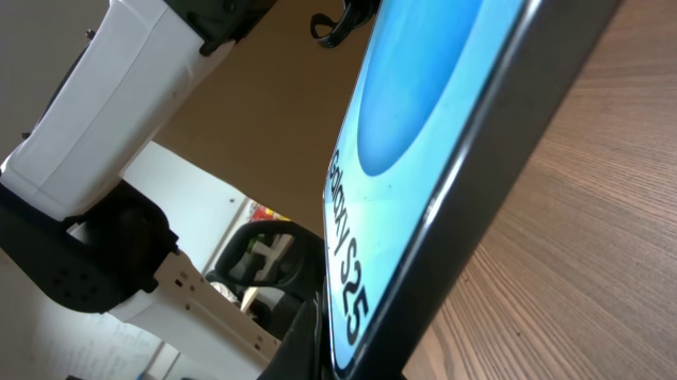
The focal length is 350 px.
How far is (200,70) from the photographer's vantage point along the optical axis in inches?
8.68

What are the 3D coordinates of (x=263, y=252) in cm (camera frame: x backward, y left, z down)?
(-223.2, 48.2, 40.7)

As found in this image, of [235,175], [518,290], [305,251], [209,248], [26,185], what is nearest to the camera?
[26,185]

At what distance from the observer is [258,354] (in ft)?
1.150

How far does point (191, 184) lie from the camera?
247.3cm

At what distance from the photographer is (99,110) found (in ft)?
0.716

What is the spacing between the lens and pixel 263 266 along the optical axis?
2.160 m

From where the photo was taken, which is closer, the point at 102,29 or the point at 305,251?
the point at 102,29

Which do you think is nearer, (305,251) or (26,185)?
(26,185)

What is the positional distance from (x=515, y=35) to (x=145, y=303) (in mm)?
338

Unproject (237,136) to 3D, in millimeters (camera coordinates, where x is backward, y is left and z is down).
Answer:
(-817, 240, -126)

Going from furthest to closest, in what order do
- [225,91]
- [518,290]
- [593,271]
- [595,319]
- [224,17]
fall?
1. [225,91]
2. [518,290]
3. [593,271]
4. [595,319]
5. [224,17]

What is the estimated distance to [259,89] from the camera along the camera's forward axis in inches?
30.65

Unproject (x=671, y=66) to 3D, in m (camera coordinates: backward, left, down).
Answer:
(-0.352, -0.337, -0.125)

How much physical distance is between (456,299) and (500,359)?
0.338 feet

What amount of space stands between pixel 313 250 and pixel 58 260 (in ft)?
4.282

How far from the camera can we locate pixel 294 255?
5.655ft

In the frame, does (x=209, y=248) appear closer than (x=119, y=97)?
No

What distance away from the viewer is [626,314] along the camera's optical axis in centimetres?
27.4

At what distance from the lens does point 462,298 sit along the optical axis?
0.441 meters

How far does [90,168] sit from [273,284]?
154.6cm

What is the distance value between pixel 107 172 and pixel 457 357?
15.69 inches

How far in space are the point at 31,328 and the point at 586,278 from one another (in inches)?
150.38
